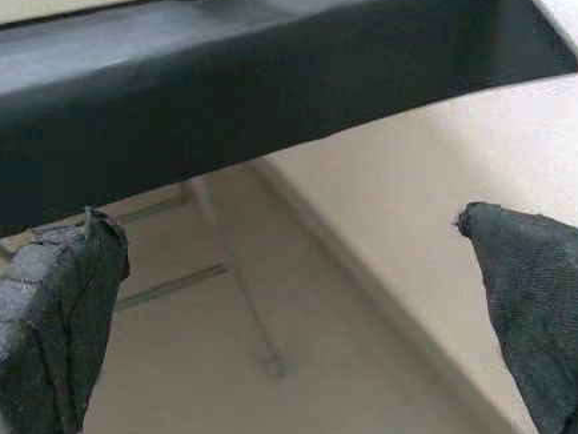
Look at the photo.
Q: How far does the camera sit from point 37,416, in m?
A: 0.068
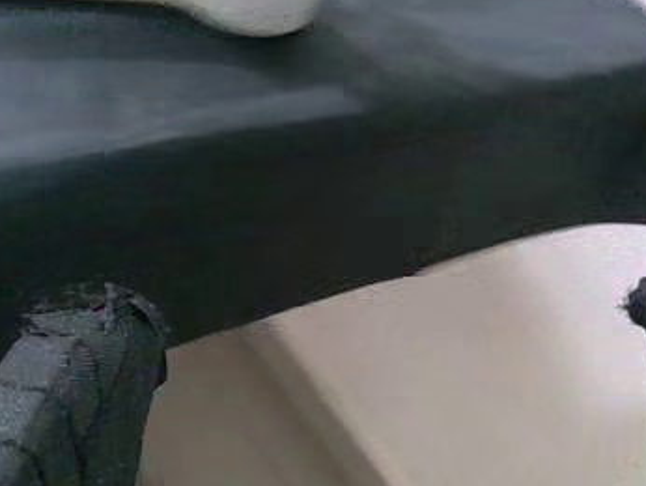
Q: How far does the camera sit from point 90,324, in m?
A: 0.084
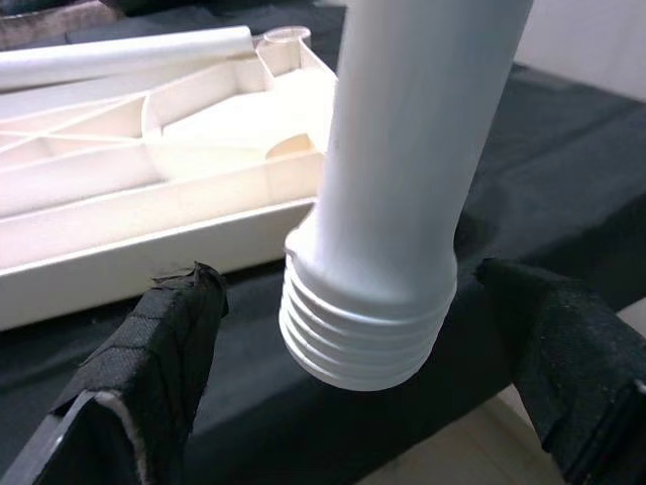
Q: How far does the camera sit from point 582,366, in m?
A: 0.066
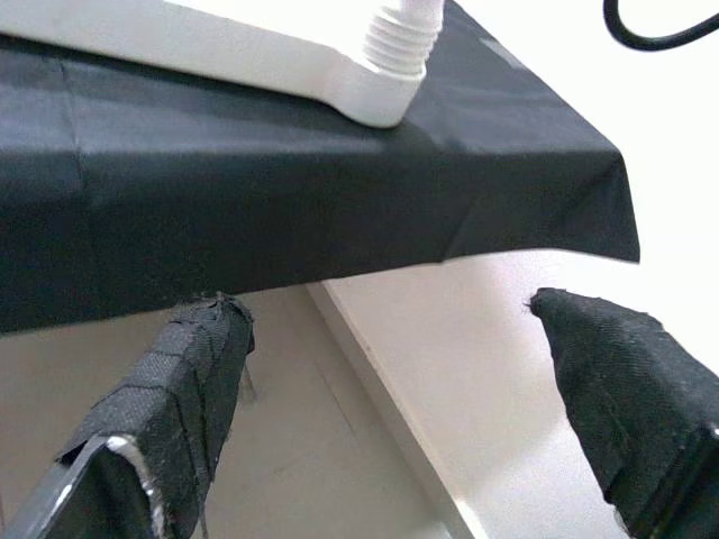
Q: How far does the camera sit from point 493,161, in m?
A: 0.340
